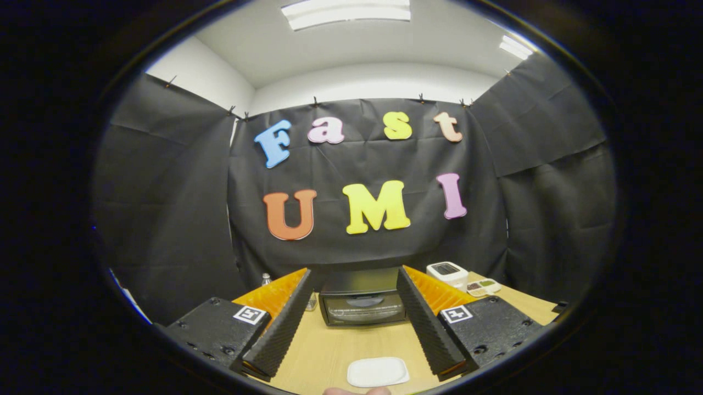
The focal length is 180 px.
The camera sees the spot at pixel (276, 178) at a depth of 92.9 centimeters.
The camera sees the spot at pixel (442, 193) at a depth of 92.2 centimeters.
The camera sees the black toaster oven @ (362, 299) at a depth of 43.9 centimeters.
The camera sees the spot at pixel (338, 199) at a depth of 92.4 centimeters.
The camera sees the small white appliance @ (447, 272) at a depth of 57.1 centimeters.
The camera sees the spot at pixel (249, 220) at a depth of 84.0 centimeters.
